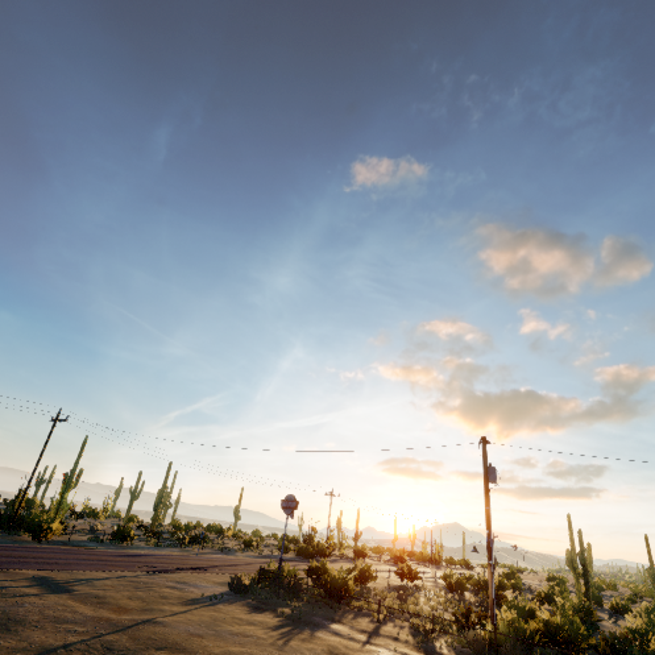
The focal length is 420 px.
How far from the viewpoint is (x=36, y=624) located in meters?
11.0

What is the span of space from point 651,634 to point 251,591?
66.6 feet

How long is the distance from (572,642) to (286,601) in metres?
12.2

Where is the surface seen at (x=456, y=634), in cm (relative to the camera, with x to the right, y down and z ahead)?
(502, 1222, 1710)

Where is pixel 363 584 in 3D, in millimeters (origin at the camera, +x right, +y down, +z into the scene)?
(2342, 18017, 29755)

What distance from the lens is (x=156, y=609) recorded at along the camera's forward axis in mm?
14454

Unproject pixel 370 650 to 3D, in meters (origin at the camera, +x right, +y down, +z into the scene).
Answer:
(1.36, 10.64, 14.08)

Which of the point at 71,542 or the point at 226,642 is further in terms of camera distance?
the point at 71,542

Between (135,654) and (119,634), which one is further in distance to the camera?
(119,634)

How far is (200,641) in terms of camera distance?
38.6ft

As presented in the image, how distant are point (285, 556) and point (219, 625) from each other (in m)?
37.0

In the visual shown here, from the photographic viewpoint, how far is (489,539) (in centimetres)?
1875

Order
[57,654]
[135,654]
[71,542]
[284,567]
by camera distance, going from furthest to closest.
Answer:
1. [71,542]
2. [284,567]
3. [135,654]
4. [57,654]

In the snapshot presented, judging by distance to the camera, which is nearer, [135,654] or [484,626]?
[135,654]

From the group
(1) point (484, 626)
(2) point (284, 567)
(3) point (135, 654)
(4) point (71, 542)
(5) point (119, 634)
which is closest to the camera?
(3) point (135, 654)

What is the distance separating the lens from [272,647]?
40.6 ft

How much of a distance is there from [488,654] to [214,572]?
50.1 feet

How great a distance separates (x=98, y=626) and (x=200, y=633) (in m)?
2.85

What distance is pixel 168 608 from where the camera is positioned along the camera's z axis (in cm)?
1487

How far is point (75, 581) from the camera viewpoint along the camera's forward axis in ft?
54.2

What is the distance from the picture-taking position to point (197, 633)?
12.4m

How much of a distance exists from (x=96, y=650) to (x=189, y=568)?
16363 millimetres

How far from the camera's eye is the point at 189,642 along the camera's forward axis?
11.4m
